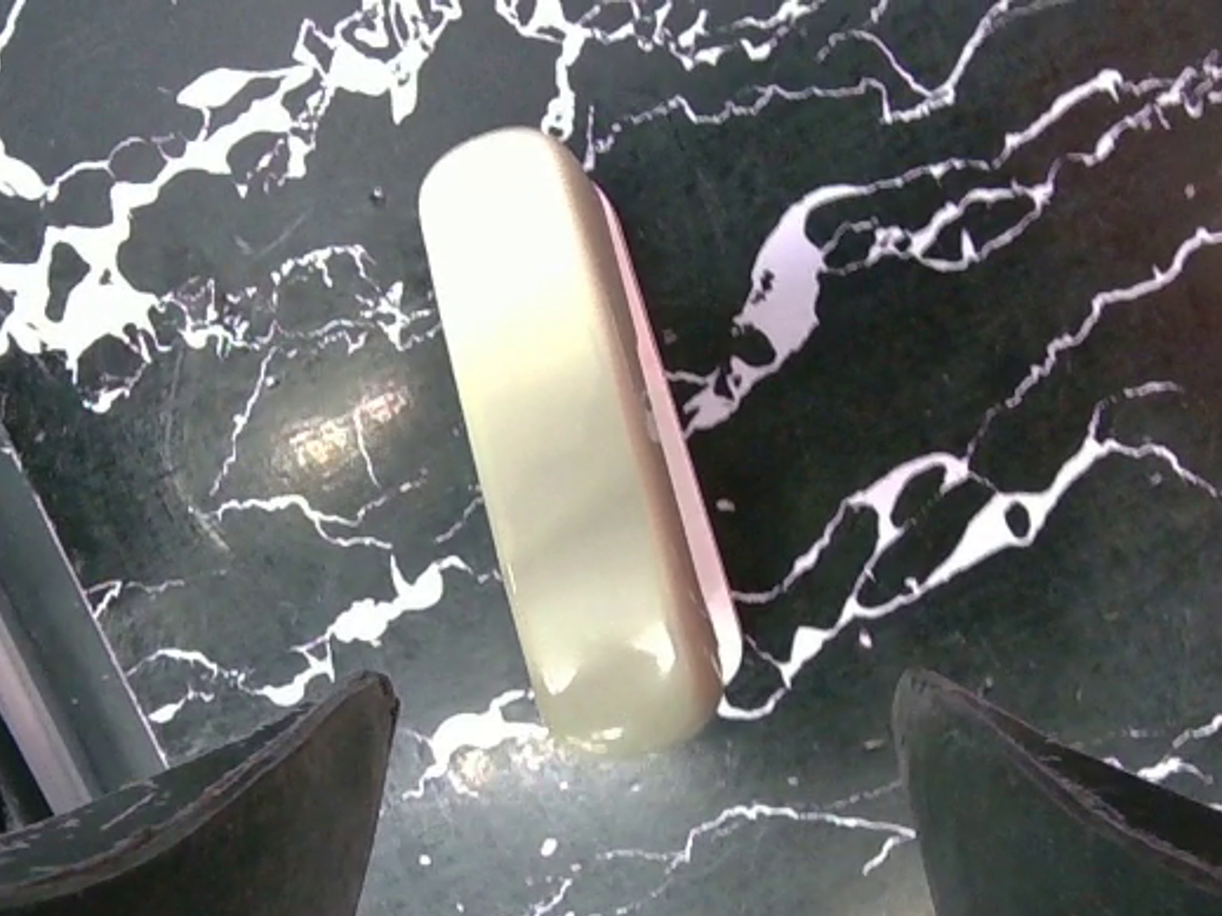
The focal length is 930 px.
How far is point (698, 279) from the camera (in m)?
0.182
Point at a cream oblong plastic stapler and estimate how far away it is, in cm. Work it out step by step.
Position in the image: (618, 594)
Edges: (486, 134), (661, 745)
Size in pixels = √((661 − 486)² + (745 − 134)²) = 636 px
Real size ≈ 10.1 cm
Distance = focal length × real size ÷ size in pixels = 930 × 10.1 ÷ 636 = 14.8 cm
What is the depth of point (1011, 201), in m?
0.171
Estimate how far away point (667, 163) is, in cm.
18.0
